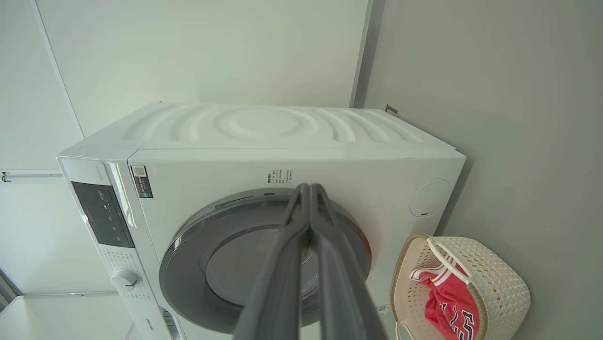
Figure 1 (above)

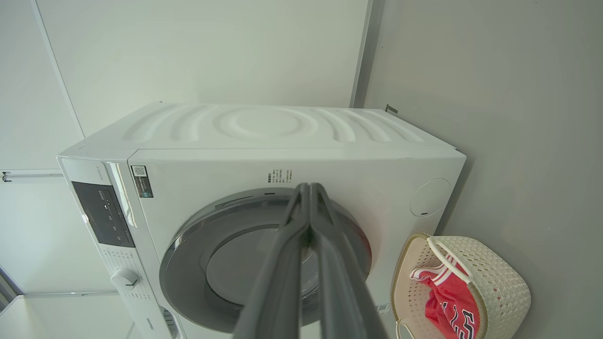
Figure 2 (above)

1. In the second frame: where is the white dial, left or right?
left
